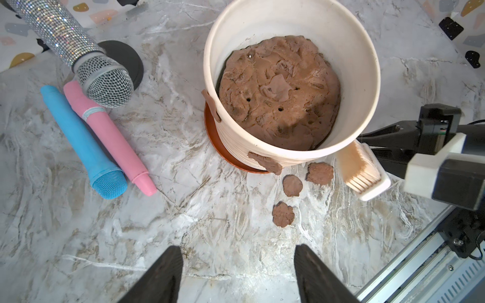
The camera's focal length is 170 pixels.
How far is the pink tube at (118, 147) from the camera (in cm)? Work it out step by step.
Real size ≈ 23.3 cm
Edge pixels: (67, 83), (155, 192)
Size in the image = sqrt((155 - 67)^2 + (192 - 83)^2) = 140 px
Distance = focal length * real size / size in the image = 170 * 23.3 / 140 = 28.3 cm
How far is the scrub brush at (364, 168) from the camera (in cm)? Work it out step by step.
Real size ≈ 4.5 cm
Edge pixels: (344, 181), (377, 160)
Size in the image = sqrt((377 - 344)^2 + (181 - 160)^2) = 39 px
Distance = focal length * real size / size in the image = 170 * 4.5 / 39 = 19.6 cm
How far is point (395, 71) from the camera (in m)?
0.40
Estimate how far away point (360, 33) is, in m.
0.20
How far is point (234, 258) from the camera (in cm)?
31.4
